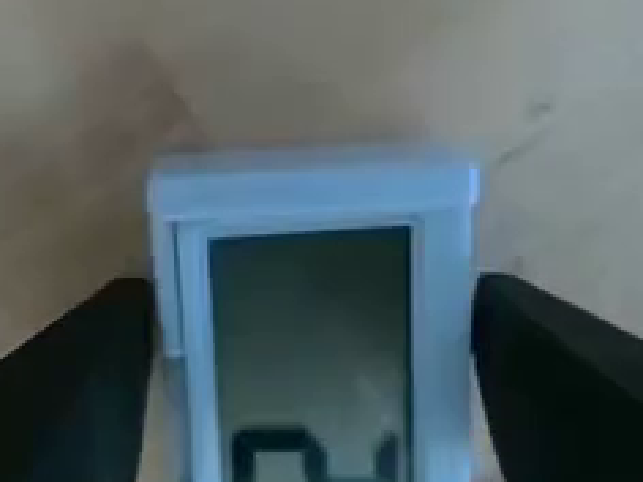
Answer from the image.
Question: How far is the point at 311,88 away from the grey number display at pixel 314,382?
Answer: About 0.032 meters, straight-line.

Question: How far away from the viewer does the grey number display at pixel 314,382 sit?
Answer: Depth: 0.097 meters.

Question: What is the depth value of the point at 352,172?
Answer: Approximately 0.091 meters.

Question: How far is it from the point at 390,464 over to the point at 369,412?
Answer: Somewhere around 0.007 meters.

